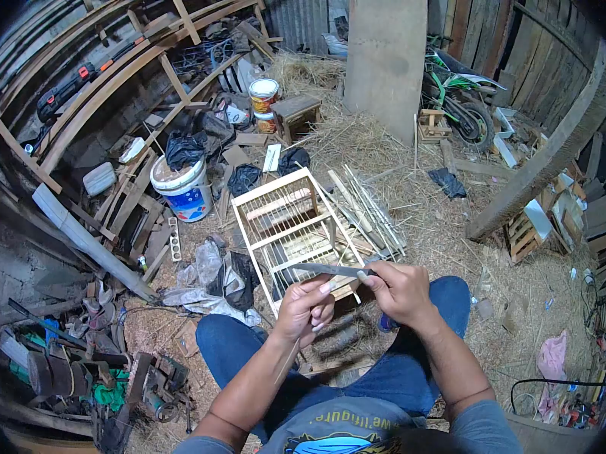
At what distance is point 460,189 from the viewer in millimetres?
1097

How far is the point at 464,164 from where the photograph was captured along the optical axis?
4.046 ft

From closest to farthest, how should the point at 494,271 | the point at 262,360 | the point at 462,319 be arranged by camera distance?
1. the point at 262,360
2. the point at 462,319
3. the point at 494,271

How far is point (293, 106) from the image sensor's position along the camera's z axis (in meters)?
1.25

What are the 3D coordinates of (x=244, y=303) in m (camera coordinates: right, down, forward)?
(-0.256, 0.335, 0.972)

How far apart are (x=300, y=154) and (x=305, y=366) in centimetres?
109.8

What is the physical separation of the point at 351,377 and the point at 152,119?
156.9cm

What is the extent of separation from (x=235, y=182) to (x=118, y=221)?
0.71 m

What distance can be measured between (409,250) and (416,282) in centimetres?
82.2

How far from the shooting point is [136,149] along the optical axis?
92.5cm

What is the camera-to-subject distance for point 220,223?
4.078 ft

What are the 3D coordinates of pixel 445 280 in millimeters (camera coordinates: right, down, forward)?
(341, 126, 472)

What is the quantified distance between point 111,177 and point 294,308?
1.07 metres

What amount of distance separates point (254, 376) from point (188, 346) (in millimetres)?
776

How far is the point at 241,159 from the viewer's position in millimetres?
1396

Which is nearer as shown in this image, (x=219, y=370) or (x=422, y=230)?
(x=219, y=370)

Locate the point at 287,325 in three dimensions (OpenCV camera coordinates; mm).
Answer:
(-23, 144, 320)

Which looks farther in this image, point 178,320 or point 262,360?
point 178,320

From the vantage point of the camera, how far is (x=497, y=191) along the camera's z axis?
1103mm

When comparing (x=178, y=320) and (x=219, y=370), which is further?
(x=178, y=320)

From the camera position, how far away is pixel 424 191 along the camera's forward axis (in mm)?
1176

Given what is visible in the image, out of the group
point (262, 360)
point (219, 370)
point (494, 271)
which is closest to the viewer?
point (262, 360)

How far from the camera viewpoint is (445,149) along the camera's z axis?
127.1 cm
